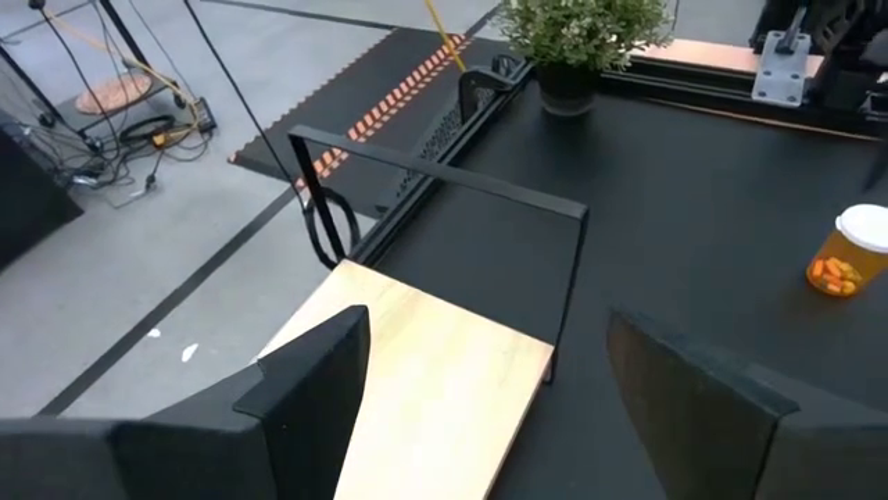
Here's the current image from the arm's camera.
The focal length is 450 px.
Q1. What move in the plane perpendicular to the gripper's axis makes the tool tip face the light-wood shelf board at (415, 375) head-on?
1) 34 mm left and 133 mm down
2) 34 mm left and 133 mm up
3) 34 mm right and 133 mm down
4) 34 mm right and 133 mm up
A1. 1

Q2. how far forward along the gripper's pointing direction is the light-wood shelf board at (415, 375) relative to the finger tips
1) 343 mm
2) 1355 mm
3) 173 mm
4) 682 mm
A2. 3

